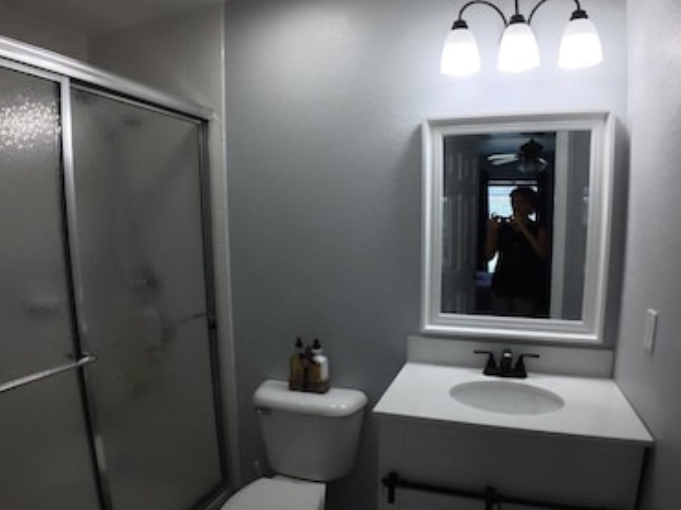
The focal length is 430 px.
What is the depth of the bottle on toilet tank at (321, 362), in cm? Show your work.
Edges: (318, 338), (321, 393)
Actual size: about 22.9 cm
Apparent size = sqrt((321 - 318)^2 + (393 - 338)^2) = 55 px
Depth = focal length * actual size / apparent size = 430 * 22.9 / 55 = 179.0 cm
